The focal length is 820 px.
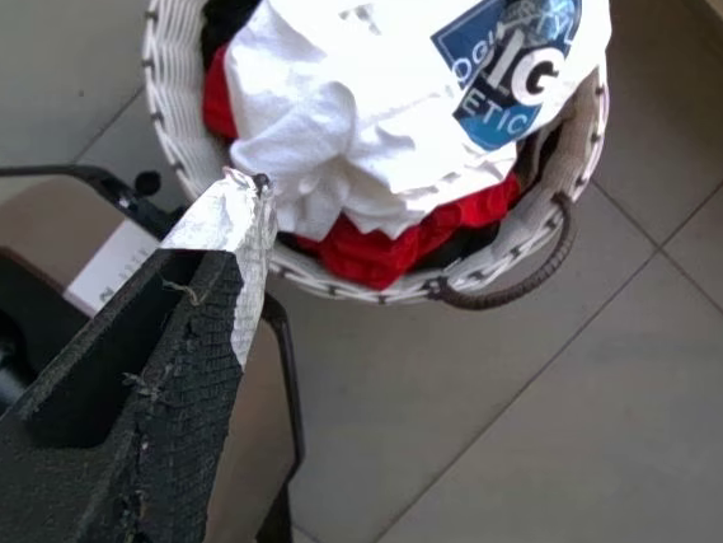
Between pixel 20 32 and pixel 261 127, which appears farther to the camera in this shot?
pixel 20 32

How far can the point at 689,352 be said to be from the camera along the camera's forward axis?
45.07 inches

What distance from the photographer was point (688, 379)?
1.157 m

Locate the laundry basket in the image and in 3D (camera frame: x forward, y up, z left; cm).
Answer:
(172, 43), at (73.8, 19.5, 15.7)

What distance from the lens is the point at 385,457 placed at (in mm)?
1236

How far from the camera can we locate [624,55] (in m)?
1.040

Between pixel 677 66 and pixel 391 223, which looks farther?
pixel 677 66

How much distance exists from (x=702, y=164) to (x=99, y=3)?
0.801 meters

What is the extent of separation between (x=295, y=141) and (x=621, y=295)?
67.6cm

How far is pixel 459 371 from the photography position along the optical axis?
46.69 inches

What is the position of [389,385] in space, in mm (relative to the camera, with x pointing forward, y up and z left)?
(1197, -162, -44)

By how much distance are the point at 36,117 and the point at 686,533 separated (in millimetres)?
1085

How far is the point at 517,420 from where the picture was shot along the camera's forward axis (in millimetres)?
1198

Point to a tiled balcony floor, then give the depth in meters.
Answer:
(623, 483), 1.211 meters

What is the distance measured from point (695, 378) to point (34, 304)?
0.858 metres

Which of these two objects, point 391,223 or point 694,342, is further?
point 694,342

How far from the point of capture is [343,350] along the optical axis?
1.184 m

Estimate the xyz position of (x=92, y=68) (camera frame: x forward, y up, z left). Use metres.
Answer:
(1.086, 0.253, 0.325)

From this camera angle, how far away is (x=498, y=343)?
3.832 ft
